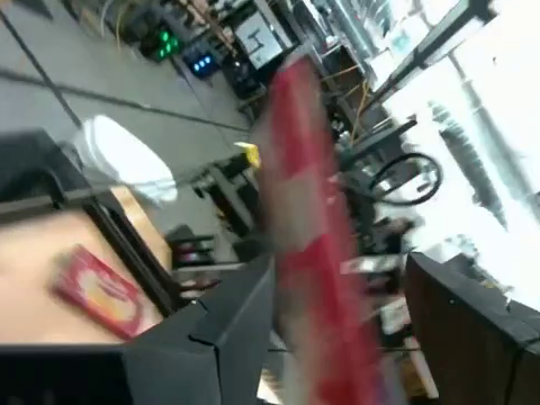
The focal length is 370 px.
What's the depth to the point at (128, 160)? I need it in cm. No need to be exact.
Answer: Roughly 147 centimeters
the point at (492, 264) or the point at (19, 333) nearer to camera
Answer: The point at (19, 333)
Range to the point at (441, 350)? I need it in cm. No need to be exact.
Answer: Roughly 8 centimeters
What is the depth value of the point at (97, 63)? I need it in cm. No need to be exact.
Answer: Roughly 314 centimeters
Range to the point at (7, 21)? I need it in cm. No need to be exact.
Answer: Roughly 241 centimeters
